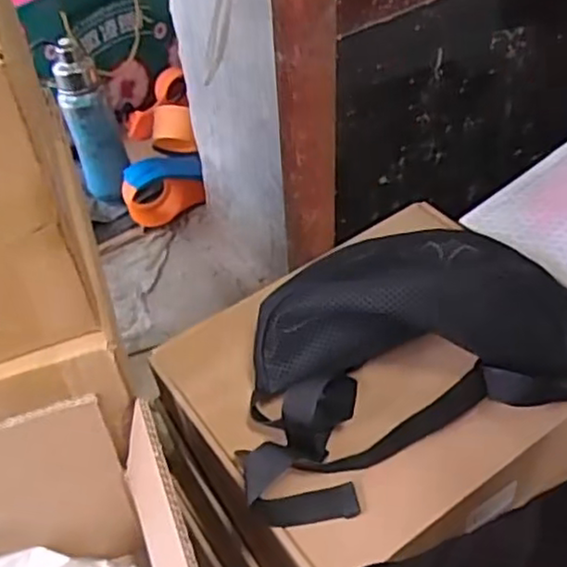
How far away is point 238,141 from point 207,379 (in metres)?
0.348

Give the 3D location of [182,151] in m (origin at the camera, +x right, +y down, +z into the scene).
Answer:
(-0.156, -0.205, 1.065)

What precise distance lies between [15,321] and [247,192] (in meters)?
0.472

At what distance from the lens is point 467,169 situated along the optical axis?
0.826 m

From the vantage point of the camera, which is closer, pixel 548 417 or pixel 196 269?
pixel 548 417

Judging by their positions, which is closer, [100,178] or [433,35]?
[433,35]

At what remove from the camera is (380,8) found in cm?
59.4

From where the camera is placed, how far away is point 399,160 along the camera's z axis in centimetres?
74.3

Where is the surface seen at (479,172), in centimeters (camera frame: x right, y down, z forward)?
(24.4, -13.8, 85.1)

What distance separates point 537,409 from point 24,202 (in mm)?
388

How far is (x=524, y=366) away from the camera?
52.8cm

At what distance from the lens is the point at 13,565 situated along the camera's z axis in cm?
58.3

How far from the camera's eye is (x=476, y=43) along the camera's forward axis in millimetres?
701

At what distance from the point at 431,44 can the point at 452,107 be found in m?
0.095

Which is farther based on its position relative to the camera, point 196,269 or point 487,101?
point 196,269

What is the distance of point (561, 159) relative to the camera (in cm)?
69.3

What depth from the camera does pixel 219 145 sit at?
2.870ft

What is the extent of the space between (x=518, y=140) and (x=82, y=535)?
0.672 meters

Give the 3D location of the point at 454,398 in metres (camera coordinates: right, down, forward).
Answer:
(0.130, 0.088, 0.515)

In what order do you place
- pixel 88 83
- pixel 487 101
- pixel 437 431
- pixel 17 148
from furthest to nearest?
pixel 88 83 > pixel 487 101 > pixel 437 431 > pixel 17 148

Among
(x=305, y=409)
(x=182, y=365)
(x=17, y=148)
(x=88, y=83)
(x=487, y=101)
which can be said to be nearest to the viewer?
(x=17, y=148)

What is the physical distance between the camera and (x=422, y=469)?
49.4cm

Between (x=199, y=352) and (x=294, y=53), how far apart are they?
0.853 ft
